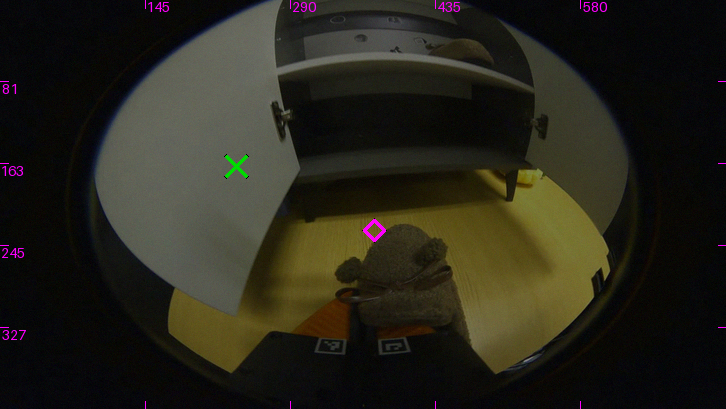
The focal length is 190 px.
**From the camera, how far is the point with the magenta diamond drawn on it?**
approximately 32.2cm

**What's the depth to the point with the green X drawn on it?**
approximately 12.7cm

